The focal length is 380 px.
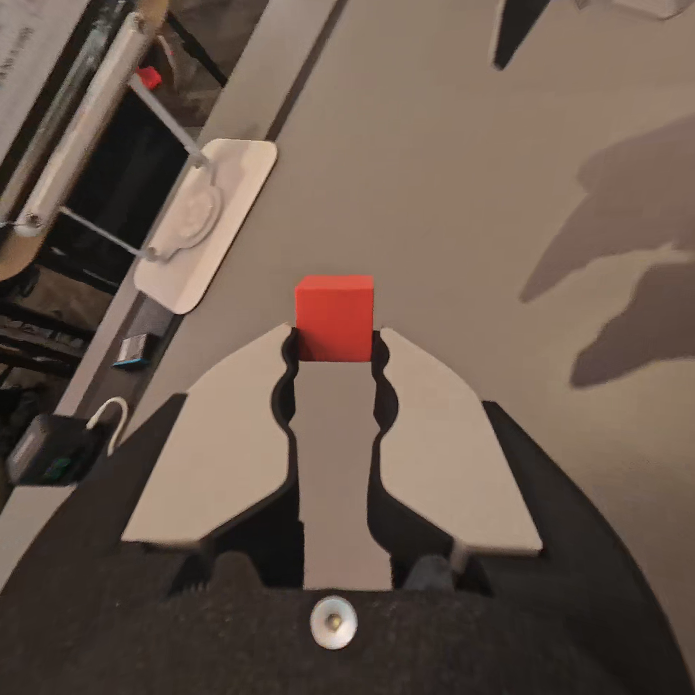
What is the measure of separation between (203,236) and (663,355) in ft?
1.443

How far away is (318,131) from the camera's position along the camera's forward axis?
1.370 feet

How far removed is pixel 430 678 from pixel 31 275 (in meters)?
3.744

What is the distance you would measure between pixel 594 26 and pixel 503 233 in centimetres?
16.7

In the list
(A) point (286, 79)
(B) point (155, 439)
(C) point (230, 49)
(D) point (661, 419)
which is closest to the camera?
(B) point (155, 439)

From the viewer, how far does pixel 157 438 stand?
0.079 m

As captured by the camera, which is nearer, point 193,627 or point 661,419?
point 193,627

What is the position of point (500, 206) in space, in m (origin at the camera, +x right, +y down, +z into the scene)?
(0.109, -0.101, 0.281)

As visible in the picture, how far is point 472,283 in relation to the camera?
27.2 cm

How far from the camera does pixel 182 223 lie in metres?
0.486

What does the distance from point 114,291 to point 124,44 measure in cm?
108.5

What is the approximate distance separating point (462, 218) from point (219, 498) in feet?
0.919

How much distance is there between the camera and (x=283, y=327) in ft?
0.399

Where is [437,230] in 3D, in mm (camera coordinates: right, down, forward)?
(70, -90, 300)

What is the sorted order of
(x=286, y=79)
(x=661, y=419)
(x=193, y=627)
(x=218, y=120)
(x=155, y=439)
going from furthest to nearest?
1. (x=218, y=120)
2. (x=286, y=79)
3. (x=661, y=419)
4. (x=155, y=439)
5. (x=193, y=627)

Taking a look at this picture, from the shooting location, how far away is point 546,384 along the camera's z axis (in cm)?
22.8

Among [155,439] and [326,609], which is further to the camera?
[155,439]

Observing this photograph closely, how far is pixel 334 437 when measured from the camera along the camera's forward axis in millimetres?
287

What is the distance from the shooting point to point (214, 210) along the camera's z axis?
18.00 inches

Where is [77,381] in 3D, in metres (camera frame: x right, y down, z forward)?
(-0.372, 0.048, 0.515)

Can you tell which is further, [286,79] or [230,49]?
[230,49]

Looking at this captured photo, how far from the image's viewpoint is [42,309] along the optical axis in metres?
2.606

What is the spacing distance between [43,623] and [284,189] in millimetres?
421
